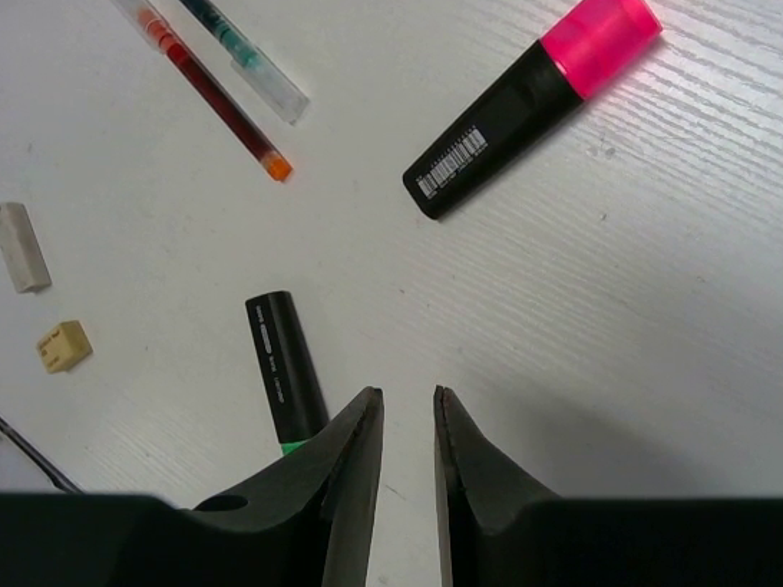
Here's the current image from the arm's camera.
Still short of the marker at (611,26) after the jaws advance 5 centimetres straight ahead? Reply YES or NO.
YES.
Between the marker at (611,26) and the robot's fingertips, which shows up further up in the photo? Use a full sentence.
The marker at (611,26) is further up in the photo.
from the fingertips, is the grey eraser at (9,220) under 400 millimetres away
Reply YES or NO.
YES.
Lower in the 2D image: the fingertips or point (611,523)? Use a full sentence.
Point (611,523) is lower in the 2D image.
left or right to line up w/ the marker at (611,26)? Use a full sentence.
To reach the marker at (611,26), the hand has to go right.
